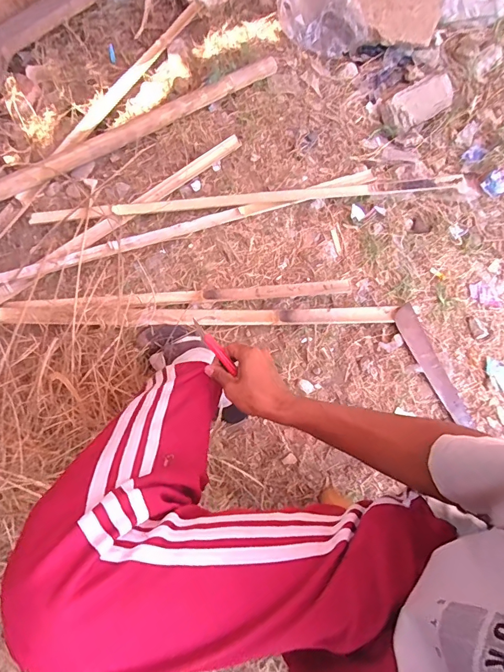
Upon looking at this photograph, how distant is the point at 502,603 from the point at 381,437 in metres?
0.181

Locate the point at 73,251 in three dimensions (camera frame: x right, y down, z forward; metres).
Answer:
(-0.372, -0.176, 0.846)

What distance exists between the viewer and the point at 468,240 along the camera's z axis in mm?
880

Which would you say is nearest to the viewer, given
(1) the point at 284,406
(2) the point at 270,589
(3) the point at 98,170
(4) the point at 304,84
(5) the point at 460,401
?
(2) the point at 270,589

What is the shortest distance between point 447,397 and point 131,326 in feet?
2.074

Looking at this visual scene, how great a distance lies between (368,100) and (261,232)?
48.9 centimetres

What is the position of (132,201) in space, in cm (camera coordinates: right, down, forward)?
(-26.1, -29.3, 88.9)

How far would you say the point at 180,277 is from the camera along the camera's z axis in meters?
0.856

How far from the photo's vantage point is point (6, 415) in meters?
0.729

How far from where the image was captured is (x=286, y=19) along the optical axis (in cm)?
105.0

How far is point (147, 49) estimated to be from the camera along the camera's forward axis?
1.030 meters

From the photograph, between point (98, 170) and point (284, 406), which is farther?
point (98, 170)

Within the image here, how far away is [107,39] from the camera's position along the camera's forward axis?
1.036 meters

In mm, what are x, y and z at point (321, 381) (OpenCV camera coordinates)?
(141, 92, 823)

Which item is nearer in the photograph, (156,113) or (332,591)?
(332,591)

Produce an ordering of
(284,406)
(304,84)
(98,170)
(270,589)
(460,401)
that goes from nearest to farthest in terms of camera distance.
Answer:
(270,589) < (284,406) < (460,401) < (98,170) < (304,84)

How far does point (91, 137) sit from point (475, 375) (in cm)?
97.4

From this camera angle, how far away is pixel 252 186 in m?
0.906

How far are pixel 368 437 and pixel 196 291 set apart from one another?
488 mm

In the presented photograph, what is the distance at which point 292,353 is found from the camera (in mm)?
829

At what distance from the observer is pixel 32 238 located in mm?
882

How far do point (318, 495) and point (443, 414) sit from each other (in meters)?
0.290

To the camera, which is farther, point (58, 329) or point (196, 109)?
point (196, 109)
